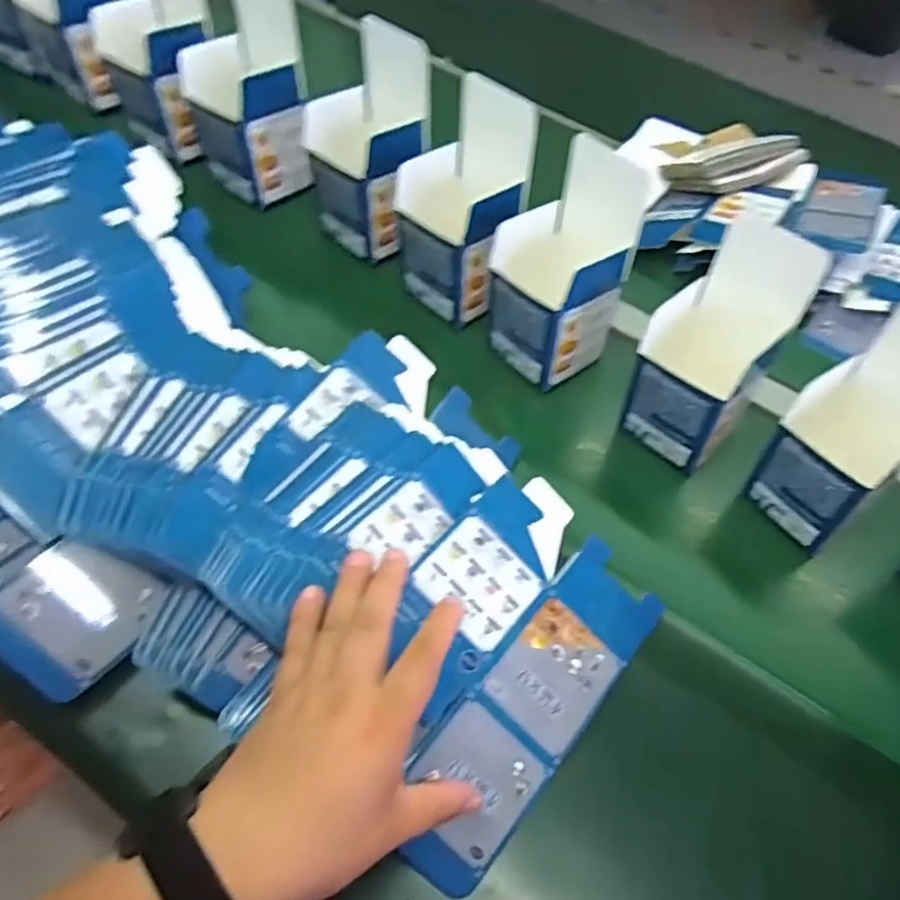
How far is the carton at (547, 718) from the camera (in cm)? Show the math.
Edges: (615, 578), (414, 870)
Actual size ≈ 23.3 cm
Size in pixels = √((615 - 414)² + (870 - 578)²) = 354 px
Focal length ≈ 640 px
Distance = focal length · actual size / size in pixels = 640 · 23.3 / 354 = 42.1 cm
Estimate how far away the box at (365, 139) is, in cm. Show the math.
Edges: (398, 26), (335, 241)
Actual size ≈ 21.8 cm
Size in pixels = √((398 - 335)² + (241 - 26)²) = 224 px
Distance = focal length · actual size / size in pixels = 640 · 21.8 / 224 = 62.3 cm
